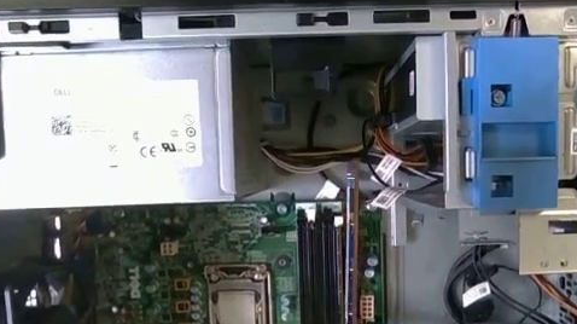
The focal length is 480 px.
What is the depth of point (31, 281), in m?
0.266
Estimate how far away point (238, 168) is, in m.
0.251
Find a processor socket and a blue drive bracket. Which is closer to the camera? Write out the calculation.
Processor socket: pixel (242, 316), depth ≈ 38.8 cm
Blue drive bracket: pixel (511, 96), depth ≈ 22.8 cm
Compare the depths: 22.8 < 38.8
Answer: blue drive bracket
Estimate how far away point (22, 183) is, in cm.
24.0
